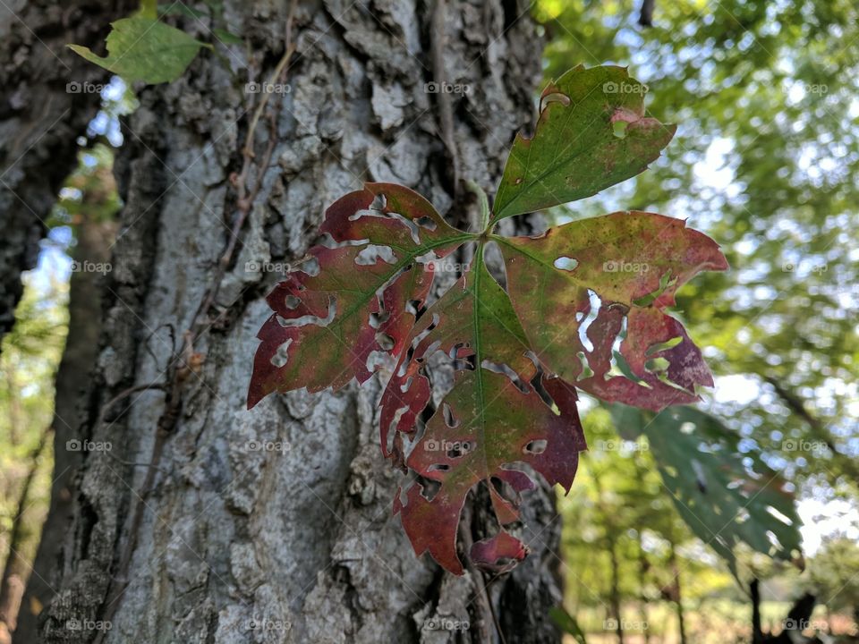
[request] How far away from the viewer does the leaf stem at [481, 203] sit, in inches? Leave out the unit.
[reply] 9.4
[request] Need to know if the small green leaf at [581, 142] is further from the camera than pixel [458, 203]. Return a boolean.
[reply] False
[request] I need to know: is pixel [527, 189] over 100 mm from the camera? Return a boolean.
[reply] True
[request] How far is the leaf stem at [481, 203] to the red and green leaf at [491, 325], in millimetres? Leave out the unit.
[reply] 45
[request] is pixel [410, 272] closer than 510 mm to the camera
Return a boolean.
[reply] True
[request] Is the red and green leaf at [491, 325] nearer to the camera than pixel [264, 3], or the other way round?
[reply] red and green leaf at [491, 325]
